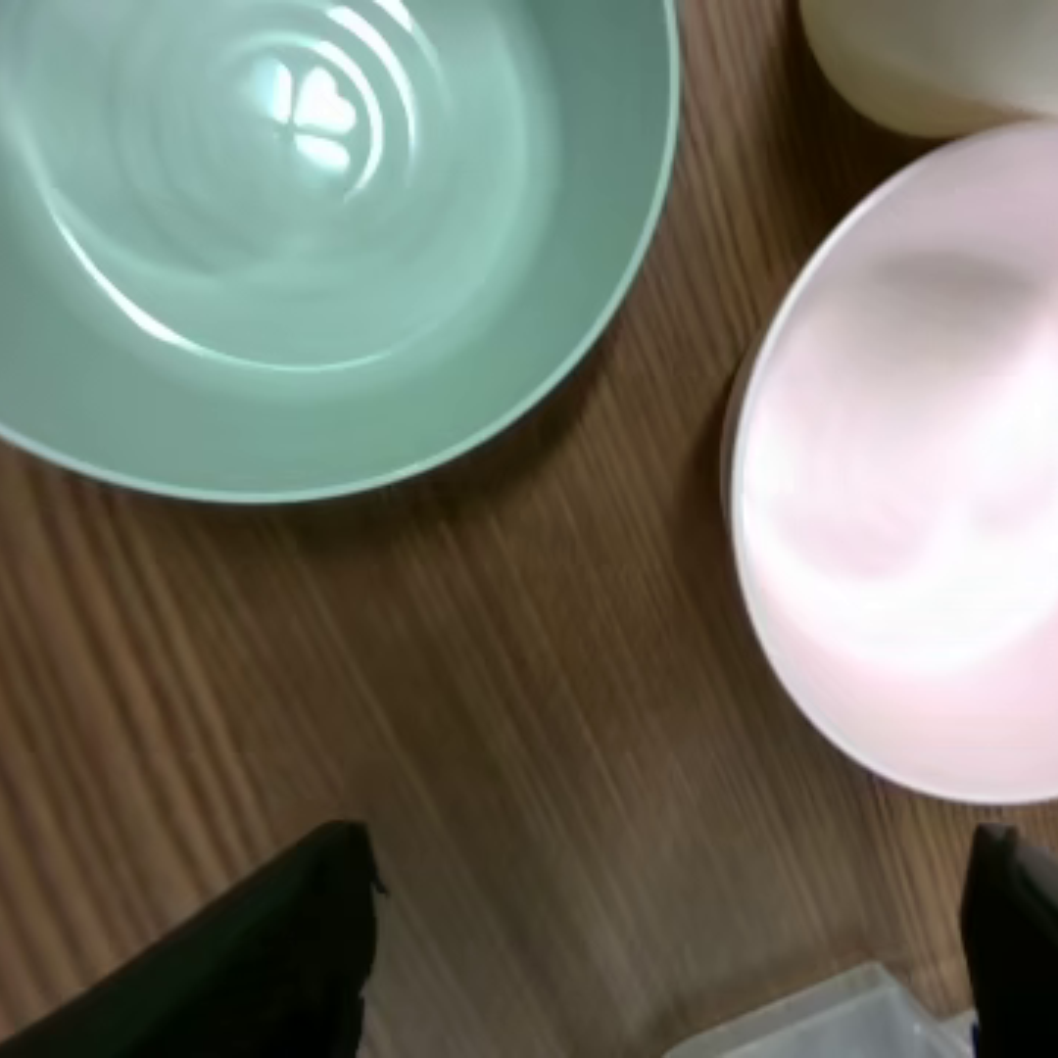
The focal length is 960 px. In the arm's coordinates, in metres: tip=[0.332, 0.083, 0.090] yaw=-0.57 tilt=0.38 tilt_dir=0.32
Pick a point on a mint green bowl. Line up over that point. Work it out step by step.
Mint green bowl: at (233, 236)
Spot straight below the gripper: (541, 611)
Offset right in the picture ~ -0.054 m
Offset up in the picture ~ 0.072 m
Picture right, in the arm's axes = (cos(yaw), sin(yaw)) = (cos(-0.57), sin(-0.57)) = (0.842, -0.540)
Picture up, in the arm's axes = (-sin(yaw), cos(yaw)) = (0.540, 0.842)
Move = offset right * picture right + offset up * picture up = -0.054 * (0.842, -0.540) + 0.072 * (0.540, 0.842) = (-0.007, 0.090) m
Goal = tip + move = (0.332, 0.083) + (-0.007, 0.090) = (0.325, 0.173) m
Distance to move = sqrt((-0.007)**2 + 0.090**2) = 0.090 m
Already lined up (within 0.02 m)? 0.090 >= 0.02, so no
